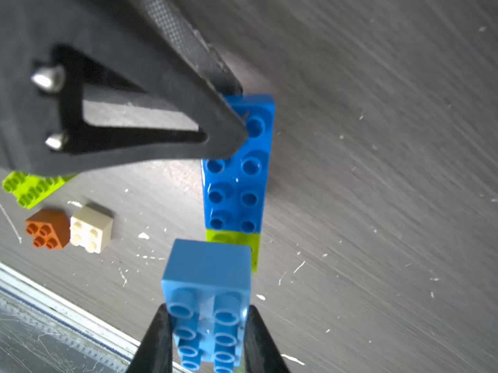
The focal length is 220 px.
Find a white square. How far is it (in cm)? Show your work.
Position in the image: (90, 224)
Edges: (82, 246), (98, 211)
Size in pixels = √((98 - 82)² + (246 - 211)²) = 38 px
Real size ≈ 3.6 cm
Distance = focal length · real size / size in pixels = 220 · 3.6 / 38 = 20.8 cm
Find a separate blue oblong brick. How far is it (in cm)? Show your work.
Position in the image: (208, 272)
Edges: (166, 303), (247, 311)
Size in pixels = √((247 - 166)² + (311 - 303)²) = 81 px
Real size ≈ 2.9 cm
Distance = focal length · real size / size in pixels = 220 · 2.9 / 81 = 7.9 cm
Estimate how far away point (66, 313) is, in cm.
32.8
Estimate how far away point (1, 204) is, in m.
0.239
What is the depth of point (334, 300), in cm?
20.6
